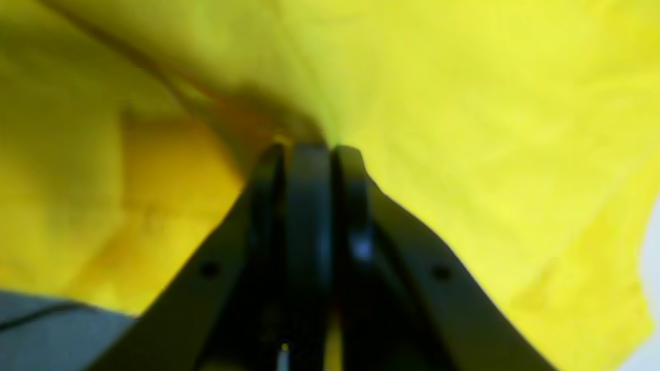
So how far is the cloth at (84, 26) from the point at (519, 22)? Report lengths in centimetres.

My estimate is 12.2 centimetres.

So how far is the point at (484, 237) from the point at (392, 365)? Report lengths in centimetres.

My estimate is 10.1 centimetres.

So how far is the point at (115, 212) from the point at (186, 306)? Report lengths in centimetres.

My estimate is 9.9 centimetres.

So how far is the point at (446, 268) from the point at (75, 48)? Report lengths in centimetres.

My estimate is 12.0 centimetres.

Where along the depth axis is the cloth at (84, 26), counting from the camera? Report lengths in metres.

I'd say 0.146 metres.

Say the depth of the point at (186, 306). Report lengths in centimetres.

7.4 centimetres from the camera.

